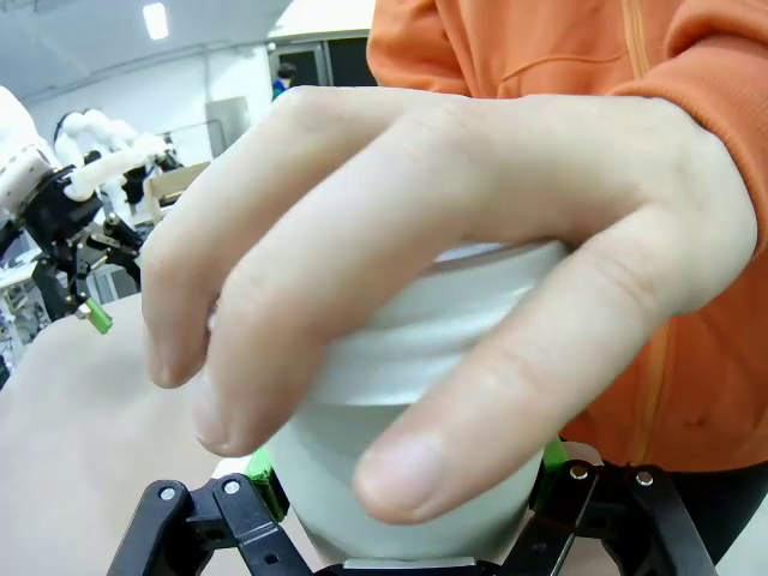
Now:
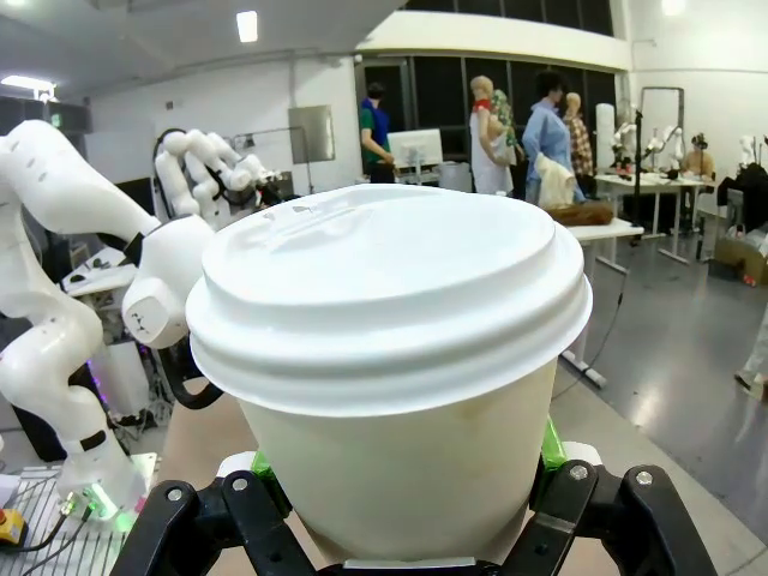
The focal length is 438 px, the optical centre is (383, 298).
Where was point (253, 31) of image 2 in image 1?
[163, 26]
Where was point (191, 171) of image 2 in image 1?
[87, 150]
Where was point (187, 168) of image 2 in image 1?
[84, 148]
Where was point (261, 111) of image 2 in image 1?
[177, 108]
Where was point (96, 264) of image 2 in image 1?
[11, 265]
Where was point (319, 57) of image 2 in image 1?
[232, 49]
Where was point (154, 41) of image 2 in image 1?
[66, 44]
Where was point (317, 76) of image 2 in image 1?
[231, 68]
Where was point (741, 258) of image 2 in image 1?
hidden
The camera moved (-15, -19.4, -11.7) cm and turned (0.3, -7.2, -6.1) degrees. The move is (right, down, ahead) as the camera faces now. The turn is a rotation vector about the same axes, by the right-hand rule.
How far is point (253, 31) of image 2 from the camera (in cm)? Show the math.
Match in image 1: (163, 26)
Lens distortion: too large to triangulate
Depth by eye ≈ 378.4 cm
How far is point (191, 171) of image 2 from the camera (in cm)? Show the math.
Match in image 1: (87, 150)
Lens distortion: too large to triangulate
Depth by eye ≈ 200.3 cm
